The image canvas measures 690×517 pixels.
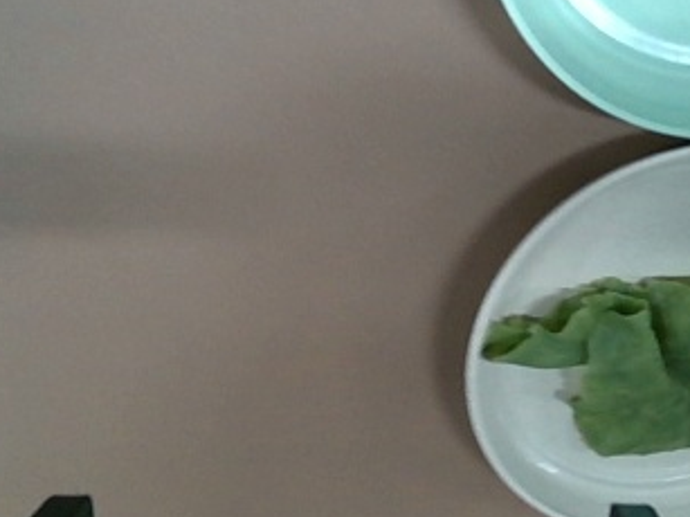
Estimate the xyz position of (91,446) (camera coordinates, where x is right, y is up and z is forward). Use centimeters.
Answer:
(-11.3, -8.4, 40.2)

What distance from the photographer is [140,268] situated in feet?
1.19

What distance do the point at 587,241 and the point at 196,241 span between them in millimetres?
160

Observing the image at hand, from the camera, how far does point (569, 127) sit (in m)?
0.34

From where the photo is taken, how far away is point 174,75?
0.33 m

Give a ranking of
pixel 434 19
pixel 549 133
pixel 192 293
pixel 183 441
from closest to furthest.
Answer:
pixel 434 19
pixel 549 133
pixel 192 293
pixel 183 441

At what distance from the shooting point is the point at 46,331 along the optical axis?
0.37m

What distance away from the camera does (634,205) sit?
1.143ft

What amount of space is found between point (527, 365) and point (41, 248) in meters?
0.20

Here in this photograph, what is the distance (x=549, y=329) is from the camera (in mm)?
364

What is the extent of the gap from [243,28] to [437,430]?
201 mm

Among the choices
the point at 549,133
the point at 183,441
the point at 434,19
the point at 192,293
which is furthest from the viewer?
the point at 183,441

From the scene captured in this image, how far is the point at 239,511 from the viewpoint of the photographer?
422 mm

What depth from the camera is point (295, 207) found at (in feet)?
1.15

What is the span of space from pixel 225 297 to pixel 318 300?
0.126 feet

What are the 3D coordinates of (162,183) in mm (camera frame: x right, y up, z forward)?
(-71, 30, 345)

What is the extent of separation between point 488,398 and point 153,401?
0.480 feet

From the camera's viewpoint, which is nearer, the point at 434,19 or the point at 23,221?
the point at 434,19

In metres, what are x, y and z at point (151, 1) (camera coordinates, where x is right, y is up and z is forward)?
(-0.069, 0.092, 0.313)

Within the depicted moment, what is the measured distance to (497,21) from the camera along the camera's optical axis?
319 mm

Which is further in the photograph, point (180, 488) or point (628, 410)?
point (180, 488)

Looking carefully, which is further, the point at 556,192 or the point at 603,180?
the point at 556,192

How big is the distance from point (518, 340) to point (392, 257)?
64 millimetres
